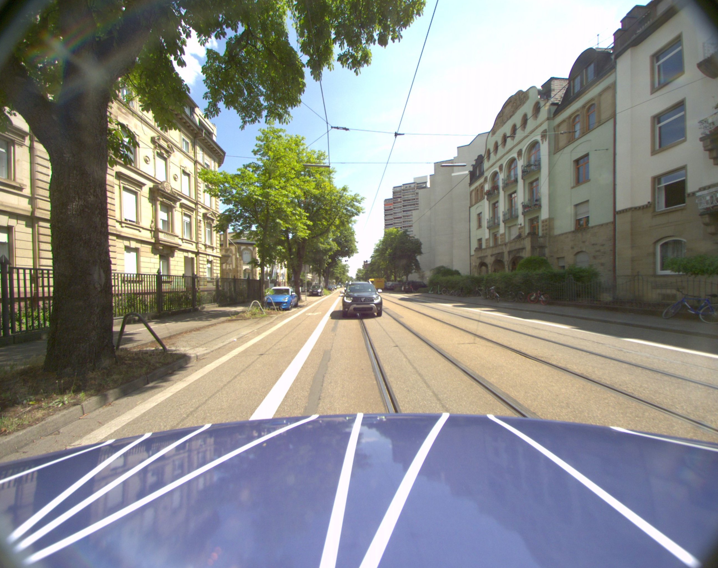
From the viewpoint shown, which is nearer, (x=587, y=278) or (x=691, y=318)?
(x=691, y=318)

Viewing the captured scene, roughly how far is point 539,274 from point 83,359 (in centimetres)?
1997

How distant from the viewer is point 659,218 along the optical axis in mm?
14315

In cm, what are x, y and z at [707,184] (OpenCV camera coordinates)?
(1665, -476, 1209)

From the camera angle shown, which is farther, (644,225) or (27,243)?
(644,225)

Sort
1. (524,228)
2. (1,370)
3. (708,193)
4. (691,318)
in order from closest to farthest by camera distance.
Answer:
(1,370)
(691,318)
(708,193)
(524,228)

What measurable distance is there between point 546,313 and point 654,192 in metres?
10.7

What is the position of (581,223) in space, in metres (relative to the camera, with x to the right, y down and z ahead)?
(17.58, -4.80, 20.03)

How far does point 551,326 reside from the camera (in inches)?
363

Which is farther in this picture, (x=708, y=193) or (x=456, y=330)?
(x=708, y=193)

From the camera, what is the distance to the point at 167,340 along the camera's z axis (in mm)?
7636

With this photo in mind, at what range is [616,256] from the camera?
16.4 metres

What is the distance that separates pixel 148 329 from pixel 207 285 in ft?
21.2

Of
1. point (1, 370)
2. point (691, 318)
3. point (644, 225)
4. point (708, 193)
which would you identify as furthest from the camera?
point (644, 225)

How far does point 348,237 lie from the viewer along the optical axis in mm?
46274

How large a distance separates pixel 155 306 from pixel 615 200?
27.0 metres

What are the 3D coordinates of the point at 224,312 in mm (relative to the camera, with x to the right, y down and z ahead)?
(-7708, 1656, 14488)

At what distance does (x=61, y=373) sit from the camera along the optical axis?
371 cm

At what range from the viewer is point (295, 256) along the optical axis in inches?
893

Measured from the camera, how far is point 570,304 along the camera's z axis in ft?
43.6

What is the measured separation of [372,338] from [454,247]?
39.4 meters

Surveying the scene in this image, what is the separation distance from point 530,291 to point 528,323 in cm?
772

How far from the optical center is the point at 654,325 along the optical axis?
8.47 meters
